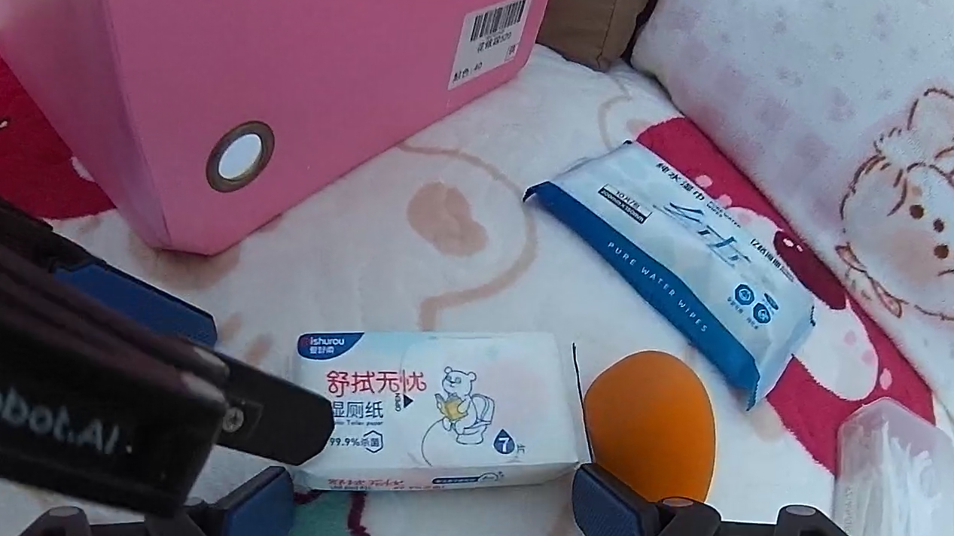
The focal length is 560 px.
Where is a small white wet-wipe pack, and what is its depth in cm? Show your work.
Pixel: (432, 408)
Opposite edges: (440, 332), (442, 488)
Apparent size = √((442 − 440)² + (488 − 332)²) = 156 px
Actual size ≈ 4.4 cm
Depth = focal length × actual size ÷ apparent size = 560 × 4.4 ÷ 156 = 15.8 cm
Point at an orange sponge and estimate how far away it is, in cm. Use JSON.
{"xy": [654, 419], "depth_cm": 15.0}
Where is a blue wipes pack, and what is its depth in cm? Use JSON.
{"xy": [673, 265], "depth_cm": 19.5}
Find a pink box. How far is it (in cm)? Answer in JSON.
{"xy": [304, 39], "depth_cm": 14.2}
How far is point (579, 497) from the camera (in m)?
0.136
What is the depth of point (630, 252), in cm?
20.2
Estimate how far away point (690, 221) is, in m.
0.211
